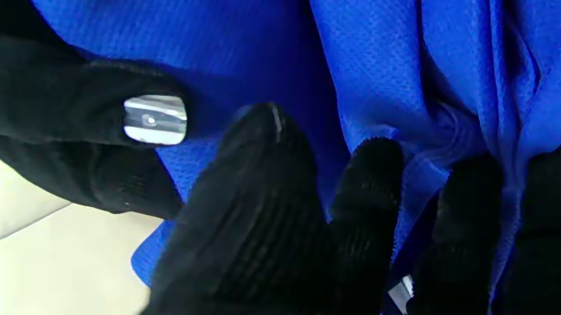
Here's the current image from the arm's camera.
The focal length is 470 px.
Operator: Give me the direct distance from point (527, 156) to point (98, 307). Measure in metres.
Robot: 0.490 m
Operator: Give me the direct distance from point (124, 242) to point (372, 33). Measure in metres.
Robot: 0.494 m
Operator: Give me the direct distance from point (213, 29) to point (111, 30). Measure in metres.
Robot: 0.025 m
